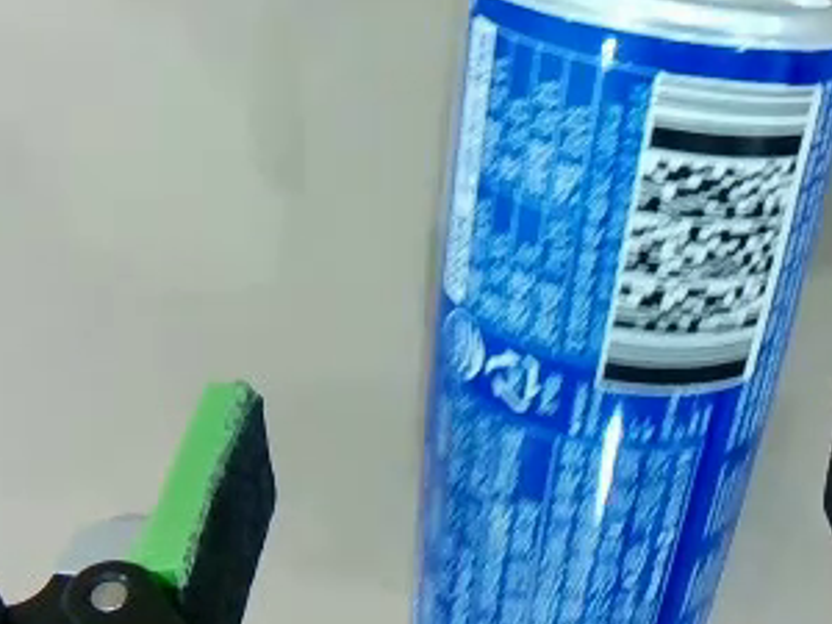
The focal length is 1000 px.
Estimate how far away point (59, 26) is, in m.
0.174
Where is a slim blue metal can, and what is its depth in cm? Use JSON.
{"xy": [628, 403], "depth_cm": 12.6}
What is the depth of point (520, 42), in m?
0.116
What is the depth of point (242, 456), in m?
0.118
